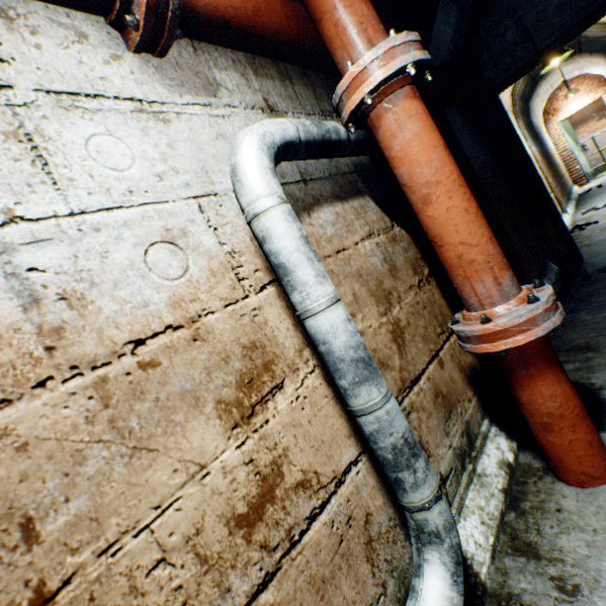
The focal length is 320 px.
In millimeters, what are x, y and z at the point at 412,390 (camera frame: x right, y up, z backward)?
(462, -369, -1329)

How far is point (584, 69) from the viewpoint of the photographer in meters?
8.46

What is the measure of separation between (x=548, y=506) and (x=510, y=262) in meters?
2.18

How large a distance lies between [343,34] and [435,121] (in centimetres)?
200

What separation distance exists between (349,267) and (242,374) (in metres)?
0.68

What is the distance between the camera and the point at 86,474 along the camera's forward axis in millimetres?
612

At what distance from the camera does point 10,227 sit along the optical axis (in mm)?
658

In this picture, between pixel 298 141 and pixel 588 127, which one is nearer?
pixel 298 141

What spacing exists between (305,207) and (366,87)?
1.53ft

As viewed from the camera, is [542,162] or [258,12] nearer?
[258,12]

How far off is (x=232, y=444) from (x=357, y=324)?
65cm

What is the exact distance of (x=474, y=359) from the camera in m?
1.77

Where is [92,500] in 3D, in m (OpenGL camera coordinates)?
(-0.40, -0.37, -0.61)

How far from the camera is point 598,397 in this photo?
1607 mm

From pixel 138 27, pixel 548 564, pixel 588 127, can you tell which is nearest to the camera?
pixel 138 27

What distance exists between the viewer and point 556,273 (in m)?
3.54

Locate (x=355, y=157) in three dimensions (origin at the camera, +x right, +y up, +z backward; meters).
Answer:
(0.28, 0.77, -1.67)

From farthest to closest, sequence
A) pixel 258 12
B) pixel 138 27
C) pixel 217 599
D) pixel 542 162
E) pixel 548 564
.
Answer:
1. pixel 542 162
2. pixel 258 12
3. pixel 548 564
4. pixel 138 27
5. pixel 217 599

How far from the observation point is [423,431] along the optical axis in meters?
1.29

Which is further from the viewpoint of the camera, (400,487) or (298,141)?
(298,141)

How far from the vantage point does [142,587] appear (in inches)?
24.1

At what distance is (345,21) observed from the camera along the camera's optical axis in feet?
3.83

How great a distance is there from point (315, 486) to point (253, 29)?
5.28 ft
